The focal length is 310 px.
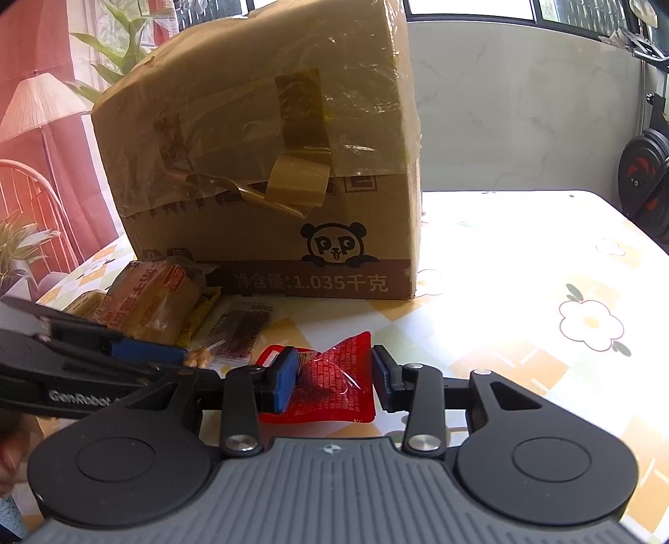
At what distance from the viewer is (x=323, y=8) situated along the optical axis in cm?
12.9

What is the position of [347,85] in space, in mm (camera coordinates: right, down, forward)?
(9, -109, 155)

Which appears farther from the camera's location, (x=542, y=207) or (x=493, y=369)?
(x=542, y=207)

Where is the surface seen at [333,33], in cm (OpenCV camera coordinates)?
(0.1, -13.7, 13.8)

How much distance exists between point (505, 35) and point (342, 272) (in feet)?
4.99

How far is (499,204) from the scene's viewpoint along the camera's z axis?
0.36m

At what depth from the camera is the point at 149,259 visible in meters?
0.29

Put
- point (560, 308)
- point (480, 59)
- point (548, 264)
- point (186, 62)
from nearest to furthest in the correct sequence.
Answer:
point (186, 62) → point (560, 308) → point (548, 264) → point (480, 59)

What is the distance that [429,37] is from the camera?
1045mm

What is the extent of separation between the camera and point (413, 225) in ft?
0.65

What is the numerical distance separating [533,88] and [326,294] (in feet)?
4.99

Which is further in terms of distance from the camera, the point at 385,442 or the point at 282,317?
the point at 282,317

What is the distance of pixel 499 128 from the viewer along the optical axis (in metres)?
1.20

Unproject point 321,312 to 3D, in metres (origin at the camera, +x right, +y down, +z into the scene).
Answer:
(-0.008, 0.027, 0.236)

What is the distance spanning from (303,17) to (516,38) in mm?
1502

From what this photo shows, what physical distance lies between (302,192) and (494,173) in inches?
58.88

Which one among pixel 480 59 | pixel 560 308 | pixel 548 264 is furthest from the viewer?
pixel 480 59

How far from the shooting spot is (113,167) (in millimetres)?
236

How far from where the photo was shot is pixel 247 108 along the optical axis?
176 mm

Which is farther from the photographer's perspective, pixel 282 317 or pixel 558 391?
pixel 282 317

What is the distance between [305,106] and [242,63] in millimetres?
52

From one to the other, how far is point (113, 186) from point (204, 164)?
0.14m

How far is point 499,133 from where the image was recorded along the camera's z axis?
47.53 inches
